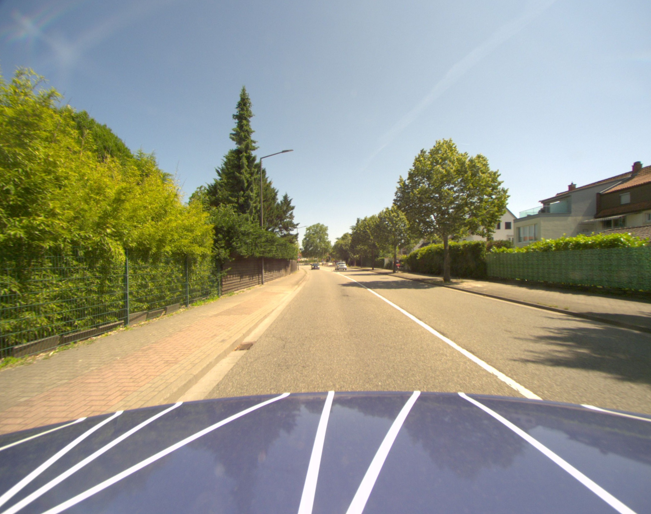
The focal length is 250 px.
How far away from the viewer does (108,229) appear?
5.63 m

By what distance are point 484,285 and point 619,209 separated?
27138mm

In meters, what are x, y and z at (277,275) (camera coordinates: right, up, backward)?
(-4.26, -1.68, -22.93)

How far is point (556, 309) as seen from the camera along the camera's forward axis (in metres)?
7.23

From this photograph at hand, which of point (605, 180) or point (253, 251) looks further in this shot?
point (605, 180)

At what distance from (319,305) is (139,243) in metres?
5.87

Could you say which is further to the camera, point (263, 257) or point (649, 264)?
point (263, 257)

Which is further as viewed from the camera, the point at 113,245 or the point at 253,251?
the point at 253,251

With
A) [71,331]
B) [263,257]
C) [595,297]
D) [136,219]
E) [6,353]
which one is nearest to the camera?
[6,353]

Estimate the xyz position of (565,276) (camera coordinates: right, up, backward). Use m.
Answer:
(10.31, -0.85, -10.60)

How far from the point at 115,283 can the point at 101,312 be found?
0.68 meters

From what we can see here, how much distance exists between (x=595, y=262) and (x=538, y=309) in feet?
14.9

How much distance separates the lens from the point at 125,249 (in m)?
6.12

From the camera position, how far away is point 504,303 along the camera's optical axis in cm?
865

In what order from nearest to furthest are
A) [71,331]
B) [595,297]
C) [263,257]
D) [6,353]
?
[6,353] < [71,331] < [595,297] < [263,257]

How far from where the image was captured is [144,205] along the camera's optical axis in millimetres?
7232

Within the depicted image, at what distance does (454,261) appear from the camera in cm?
1952

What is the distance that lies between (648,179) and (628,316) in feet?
109

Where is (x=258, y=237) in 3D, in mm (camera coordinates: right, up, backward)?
(-3561, 1054, -13753)

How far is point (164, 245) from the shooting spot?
7401mm

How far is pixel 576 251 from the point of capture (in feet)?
33.2

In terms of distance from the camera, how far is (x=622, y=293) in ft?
28.1

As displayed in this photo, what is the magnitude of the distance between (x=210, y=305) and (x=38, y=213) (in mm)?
5679
